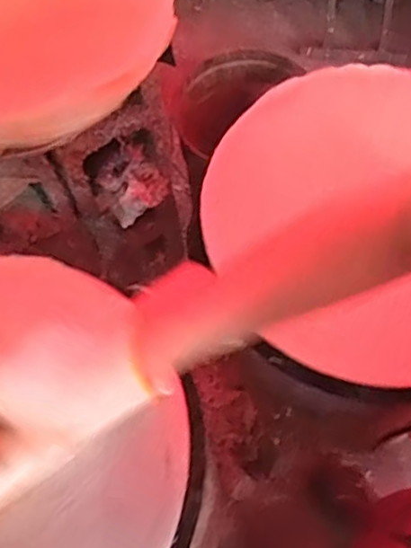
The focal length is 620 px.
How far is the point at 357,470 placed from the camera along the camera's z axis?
1.360m

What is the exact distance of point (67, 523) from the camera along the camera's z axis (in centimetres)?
54.6

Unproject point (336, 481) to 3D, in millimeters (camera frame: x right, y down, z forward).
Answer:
(280, 438, 1353)

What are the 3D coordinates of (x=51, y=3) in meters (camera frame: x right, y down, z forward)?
(-0.207, -0.365, 0.808)

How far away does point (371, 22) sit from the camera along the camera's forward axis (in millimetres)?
1799

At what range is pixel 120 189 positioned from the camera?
1087mm

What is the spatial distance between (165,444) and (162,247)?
97.6 centimetres

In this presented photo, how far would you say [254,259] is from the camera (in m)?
0.427

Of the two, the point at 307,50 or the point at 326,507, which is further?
the point at 307,50

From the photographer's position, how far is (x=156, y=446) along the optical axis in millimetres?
561

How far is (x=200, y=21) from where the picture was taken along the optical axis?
1.901 metres

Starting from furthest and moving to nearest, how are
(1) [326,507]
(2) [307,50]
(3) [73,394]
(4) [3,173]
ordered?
(2) [307,50], (1) [326,507], (4) [3,173], (3) [73,394]

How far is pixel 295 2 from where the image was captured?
1.898 meters

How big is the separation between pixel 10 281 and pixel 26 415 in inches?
10.16

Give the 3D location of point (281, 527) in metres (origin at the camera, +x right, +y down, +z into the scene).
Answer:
(0.159, 0.519, 1.326)

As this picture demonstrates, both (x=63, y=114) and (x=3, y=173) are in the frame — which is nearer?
(x=63, y=114)

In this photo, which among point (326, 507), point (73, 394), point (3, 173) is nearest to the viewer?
point (73, 394)

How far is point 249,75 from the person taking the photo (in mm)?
1288

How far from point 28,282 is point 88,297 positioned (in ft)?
0.208

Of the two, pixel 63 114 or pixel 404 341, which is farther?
pixel 63 114

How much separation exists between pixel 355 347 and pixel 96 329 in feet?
0.820

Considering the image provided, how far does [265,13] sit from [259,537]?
1494 millimetres
